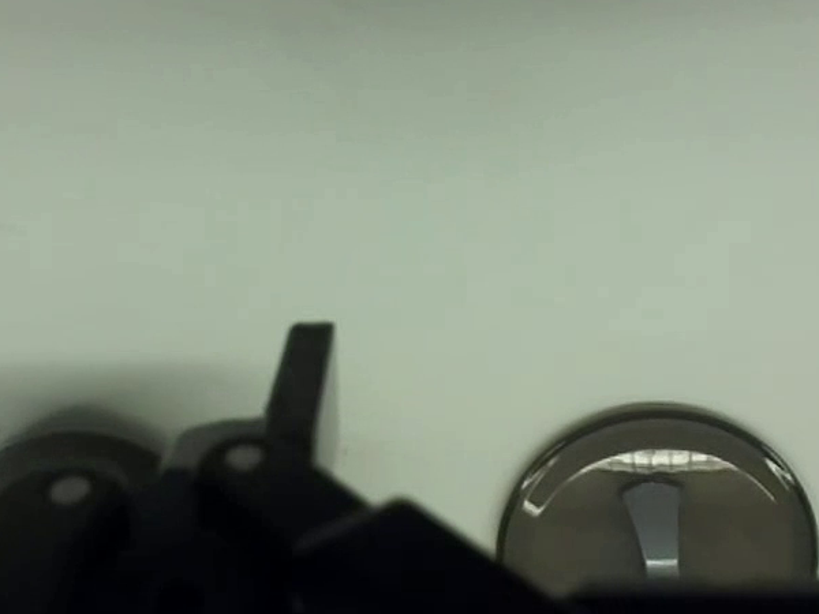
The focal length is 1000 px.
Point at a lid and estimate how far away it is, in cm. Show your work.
Pixel: (658, 500)
Edge pixels: (509, 505), (799, 488)
Apparent size = √((799 − 509)² + (505 − 488)²) = 290 px
Real size ≈ 10.2 cm
Depth = focal length × real size ÷ apparent size = 1000 × 10.2 ÷ 290 = 35.2 cm
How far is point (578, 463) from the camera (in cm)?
35.5
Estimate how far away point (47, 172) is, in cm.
34.5
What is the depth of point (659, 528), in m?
0.355
